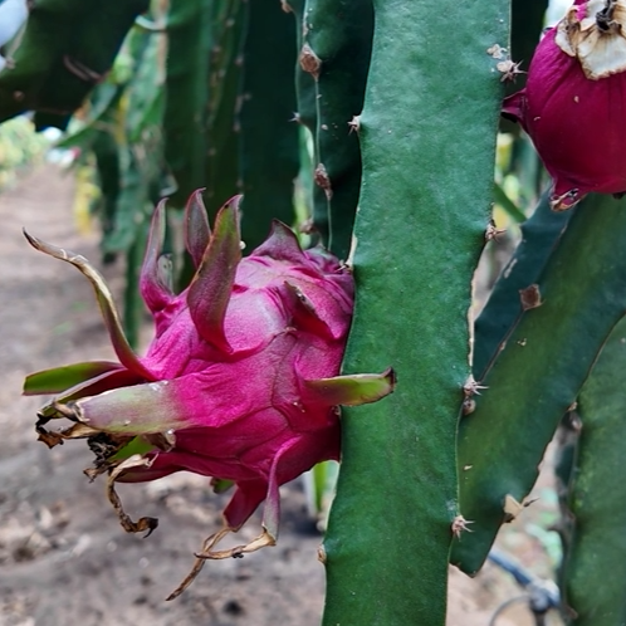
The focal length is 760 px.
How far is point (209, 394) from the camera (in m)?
0.354
